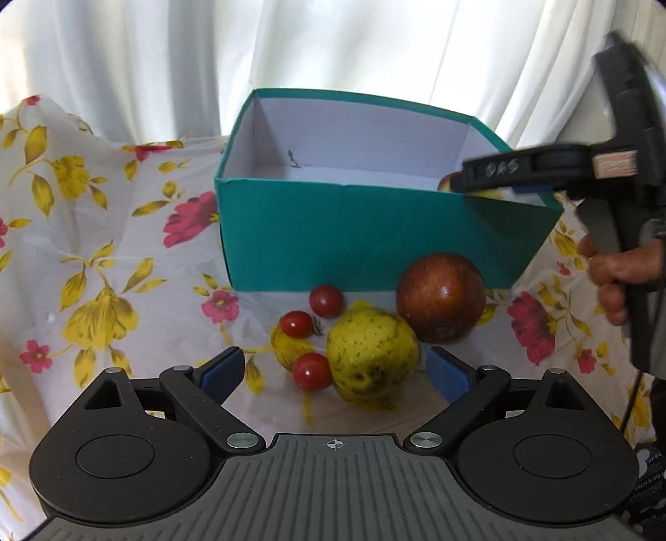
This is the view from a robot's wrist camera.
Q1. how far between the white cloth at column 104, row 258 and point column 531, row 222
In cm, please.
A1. 40.0 centimetres

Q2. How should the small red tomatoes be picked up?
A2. Grip them gently so they don't get squashed.

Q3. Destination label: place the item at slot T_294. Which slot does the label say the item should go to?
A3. Slot T_294

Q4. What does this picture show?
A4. It shows a gripper facing some produce and an open teal box on a floral cloth, while a person holds another device at the right.

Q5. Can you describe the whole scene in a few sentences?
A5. An open teal box with a white interior sits on a white cloth printed with red and yellow flowers, with white curtains behind it. In front of the box are small red tomatoes, yellowish-green fruit and a round reddish-brown object. A black gripper with two jaws is in the foreground, and a hand holds another black device on the right.

